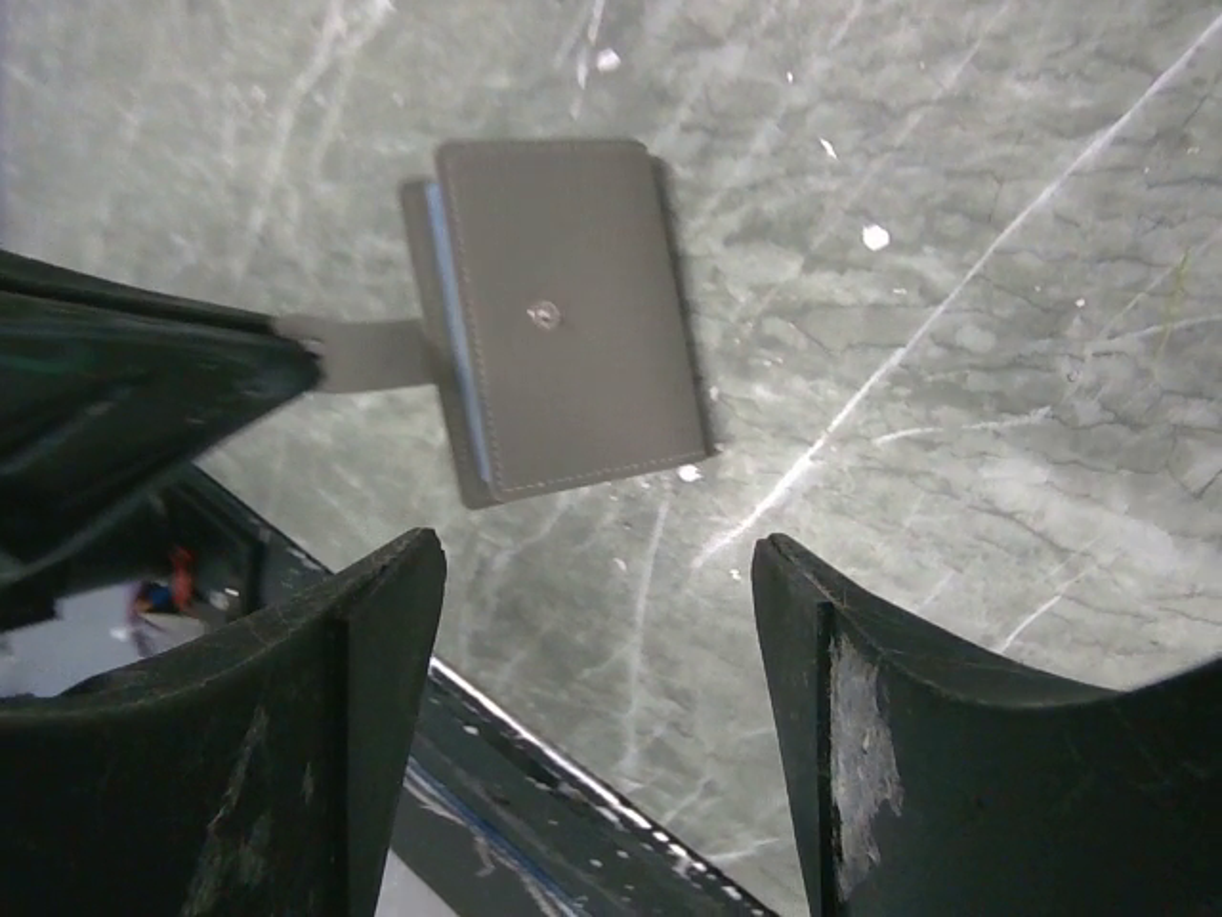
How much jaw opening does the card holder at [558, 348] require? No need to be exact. 8 cm
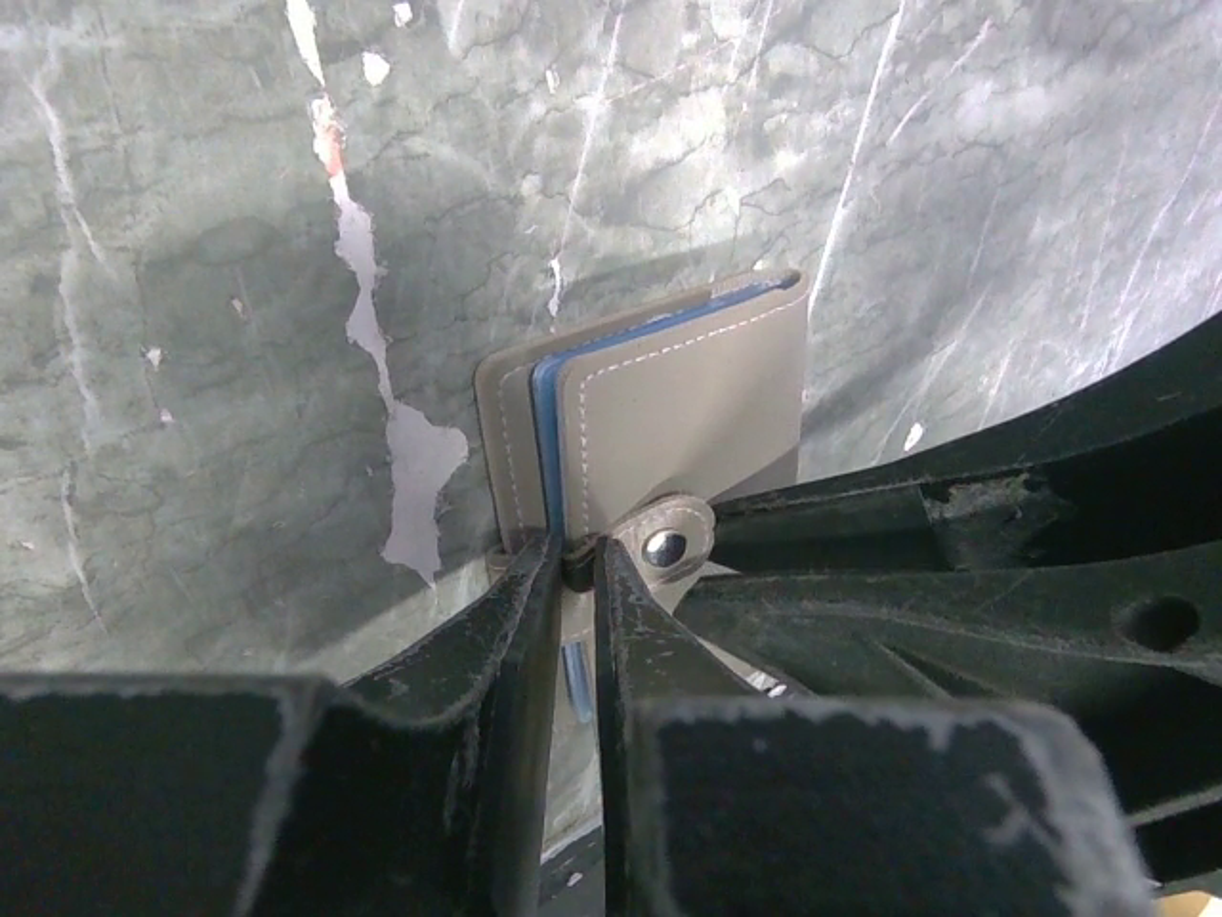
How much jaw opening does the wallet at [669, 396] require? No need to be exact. 4 cm
